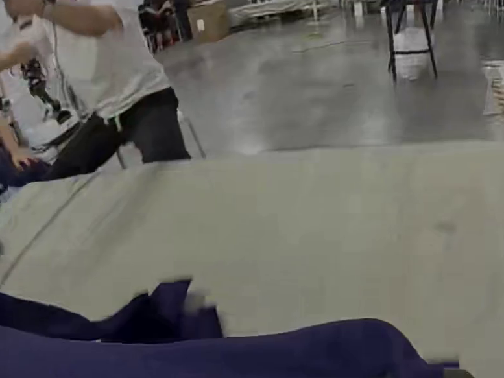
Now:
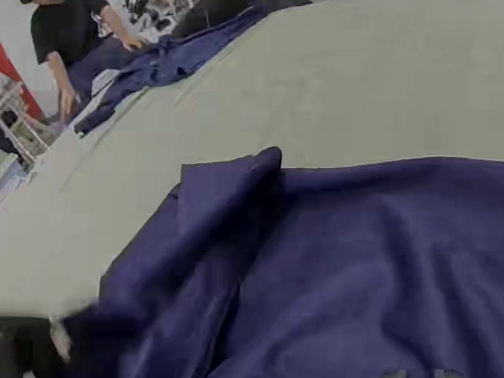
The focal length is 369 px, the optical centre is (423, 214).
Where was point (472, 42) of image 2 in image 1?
[328, 268]
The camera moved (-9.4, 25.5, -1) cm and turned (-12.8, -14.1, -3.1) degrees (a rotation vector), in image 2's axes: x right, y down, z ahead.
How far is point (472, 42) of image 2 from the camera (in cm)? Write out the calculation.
Match in image 1: (328, 268)
Lens distortion: too large to triangulate
Depth by eye ≈ 60.7 cm
